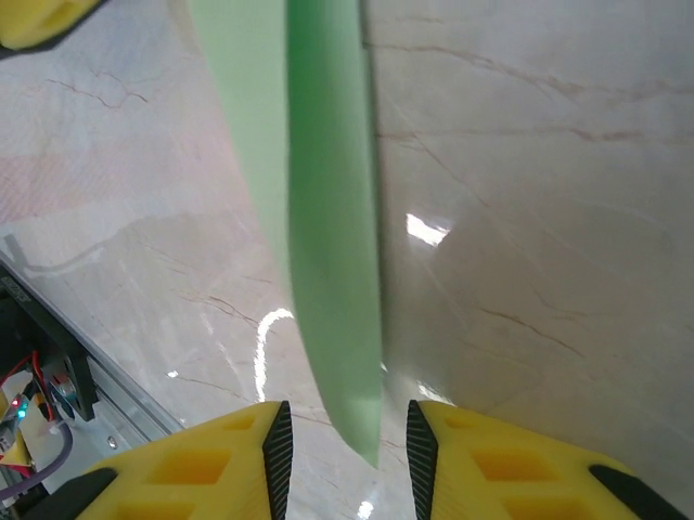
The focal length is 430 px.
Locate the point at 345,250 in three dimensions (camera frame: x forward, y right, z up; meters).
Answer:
(0.097, 0.001, 0.002)

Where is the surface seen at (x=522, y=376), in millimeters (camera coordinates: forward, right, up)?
(82, 35, -22)

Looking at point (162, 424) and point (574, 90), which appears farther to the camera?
point (162, 424)

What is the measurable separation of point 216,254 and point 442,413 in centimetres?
8.7

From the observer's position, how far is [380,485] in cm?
12.3

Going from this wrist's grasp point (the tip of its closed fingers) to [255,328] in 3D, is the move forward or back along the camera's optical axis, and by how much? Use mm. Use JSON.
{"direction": "forward", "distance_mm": 44}

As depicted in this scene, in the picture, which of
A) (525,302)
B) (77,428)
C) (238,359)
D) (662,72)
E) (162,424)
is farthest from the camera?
(77,428)

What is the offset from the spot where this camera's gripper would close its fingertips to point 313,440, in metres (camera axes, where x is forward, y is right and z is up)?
(0.045, -0.011, -0.023)

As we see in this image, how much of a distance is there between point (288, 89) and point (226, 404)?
12.7 cm

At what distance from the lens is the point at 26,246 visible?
28.2 centimetres

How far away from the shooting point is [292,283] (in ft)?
0.37

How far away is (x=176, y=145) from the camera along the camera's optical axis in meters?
0.13

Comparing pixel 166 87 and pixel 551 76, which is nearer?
pixel 551 76

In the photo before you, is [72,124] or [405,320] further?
[72,124]

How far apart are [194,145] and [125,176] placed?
0.166 feet

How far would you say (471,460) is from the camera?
0.07m

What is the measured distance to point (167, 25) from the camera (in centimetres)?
11.2

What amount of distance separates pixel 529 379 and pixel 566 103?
0.05 m

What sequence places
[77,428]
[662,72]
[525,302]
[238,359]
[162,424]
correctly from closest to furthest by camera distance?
1. [662,72]
2. [525,302]
3. [238,359]
4. [162,424]
5. [77,428]

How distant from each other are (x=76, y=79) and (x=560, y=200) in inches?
6.64

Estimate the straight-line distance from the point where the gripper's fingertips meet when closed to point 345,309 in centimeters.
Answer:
2.6

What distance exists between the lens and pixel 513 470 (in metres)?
0.07

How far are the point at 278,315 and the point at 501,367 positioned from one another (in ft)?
0.22

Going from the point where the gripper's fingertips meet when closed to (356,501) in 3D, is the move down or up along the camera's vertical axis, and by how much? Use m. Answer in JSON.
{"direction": "down", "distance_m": 0.041}

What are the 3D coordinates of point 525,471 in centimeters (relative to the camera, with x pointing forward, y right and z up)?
(6.8, 2.9, -3.4)

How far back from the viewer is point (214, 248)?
0.443 ft

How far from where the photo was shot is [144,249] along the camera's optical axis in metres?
0.17
